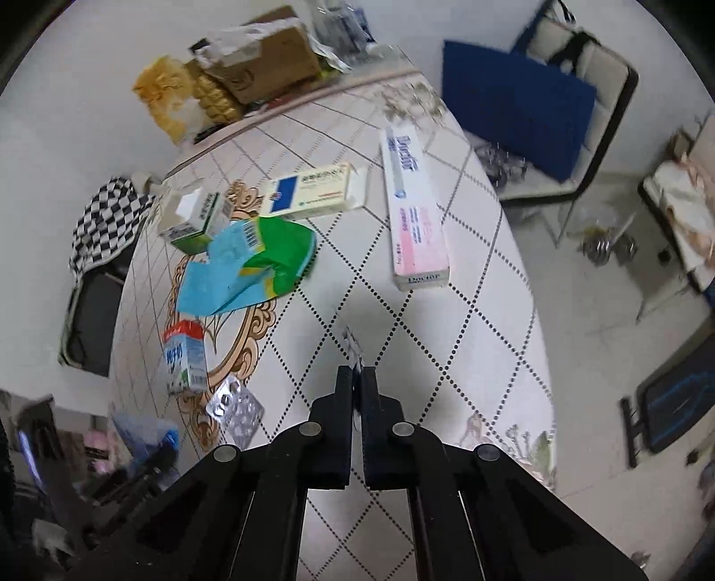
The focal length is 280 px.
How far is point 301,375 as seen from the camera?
9.96 inches

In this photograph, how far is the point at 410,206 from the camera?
253 mm

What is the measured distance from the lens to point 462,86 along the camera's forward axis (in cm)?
55.8

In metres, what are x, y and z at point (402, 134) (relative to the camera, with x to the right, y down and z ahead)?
(0.062, -0.217, 0.304)

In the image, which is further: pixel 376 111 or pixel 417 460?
pixel 376 111

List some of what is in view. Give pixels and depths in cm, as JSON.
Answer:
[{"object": "white medicine box", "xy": [313, 192], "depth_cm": 32.0}, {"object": "long pink toothpaste box", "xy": [416, 215], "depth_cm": 24.8}]

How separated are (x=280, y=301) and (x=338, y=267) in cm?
7.2

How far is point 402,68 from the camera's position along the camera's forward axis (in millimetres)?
411

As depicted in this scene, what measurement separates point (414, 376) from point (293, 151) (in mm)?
373

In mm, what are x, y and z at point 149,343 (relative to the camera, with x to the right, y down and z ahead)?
(-321, 61, 344)

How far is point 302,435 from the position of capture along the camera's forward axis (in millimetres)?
75

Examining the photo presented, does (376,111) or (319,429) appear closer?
(319,429)

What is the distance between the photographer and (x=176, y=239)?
32.7 cm

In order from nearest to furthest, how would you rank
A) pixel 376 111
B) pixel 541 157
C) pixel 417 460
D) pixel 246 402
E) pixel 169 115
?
pixel 417 460 < pixel 246 402 < pixel 376 111 < pixel 169 115 < pixel 541 157

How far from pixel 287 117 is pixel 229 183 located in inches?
7.23

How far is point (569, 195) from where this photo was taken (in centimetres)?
55.0

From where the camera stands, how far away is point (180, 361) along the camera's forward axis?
0.276 metres

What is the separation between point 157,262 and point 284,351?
1.133ft
